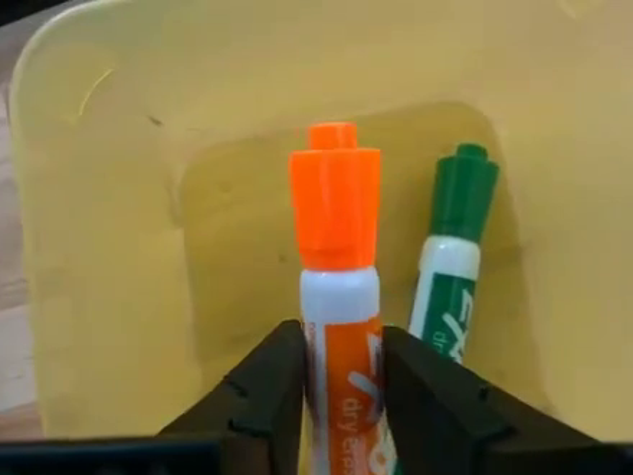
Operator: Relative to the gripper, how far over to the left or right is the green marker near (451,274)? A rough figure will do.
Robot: Should be 3 cm to the right.
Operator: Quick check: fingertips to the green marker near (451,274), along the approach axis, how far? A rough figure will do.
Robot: About 2 cm, forward only.
